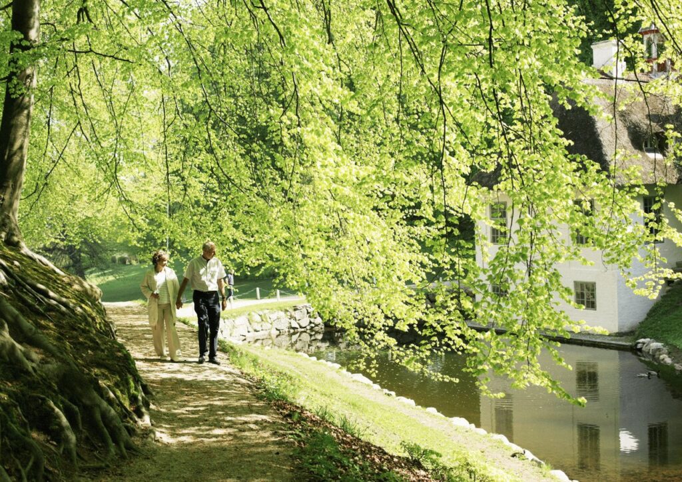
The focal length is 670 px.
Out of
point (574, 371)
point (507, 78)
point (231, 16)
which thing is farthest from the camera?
point (574, 371)

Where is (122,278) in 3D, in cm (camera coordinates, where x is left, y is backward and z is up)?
(1652, -5028, -284)

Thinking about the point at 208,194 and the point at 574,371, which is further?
the point at 574,371

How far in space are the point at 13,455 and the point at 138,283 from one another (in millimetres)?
45235

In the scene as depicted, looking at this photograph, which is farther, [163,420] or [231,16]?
[231,16]

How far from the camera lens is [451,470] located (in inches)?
323

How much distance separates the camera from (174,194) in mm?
12984

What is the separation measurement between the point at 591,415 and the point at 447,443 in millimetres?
5977

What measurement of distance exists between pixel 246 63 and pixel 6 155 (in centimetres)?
398

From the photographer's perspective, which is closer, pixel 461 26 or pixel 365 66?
pixel 461 26

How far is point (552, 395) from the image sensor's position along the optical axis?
17250 millimetres

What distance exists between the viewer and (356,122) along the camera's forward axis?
13820 millimetres

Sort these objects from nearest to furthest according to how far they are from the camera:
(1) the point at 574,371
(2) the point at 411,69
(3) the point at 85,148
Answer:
(2) the point at 411,69 → (3) the point at 85,148 → (1) the point at 574,371

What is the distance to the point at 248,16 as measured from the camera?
10773 millimetres

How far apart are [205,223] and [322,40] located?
4155mm

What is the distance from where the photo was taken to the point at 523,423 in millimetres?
15000

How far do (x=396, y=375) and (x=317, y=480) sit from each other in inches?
564

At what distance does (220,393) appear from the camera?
8422 millimetres

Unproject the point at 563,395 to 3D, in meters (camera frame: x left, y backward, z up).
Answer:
(-2.07, -6.19, -1.44)

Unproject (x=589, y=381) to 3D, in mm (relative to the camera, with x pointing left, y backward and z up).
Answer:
(-6748, -18109, -3831)

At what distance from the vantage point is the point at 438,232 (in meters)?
6.23

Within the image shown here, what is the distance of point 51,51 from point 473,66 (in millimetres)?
5526

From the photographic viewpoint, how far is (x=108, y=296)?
4409 centimetres
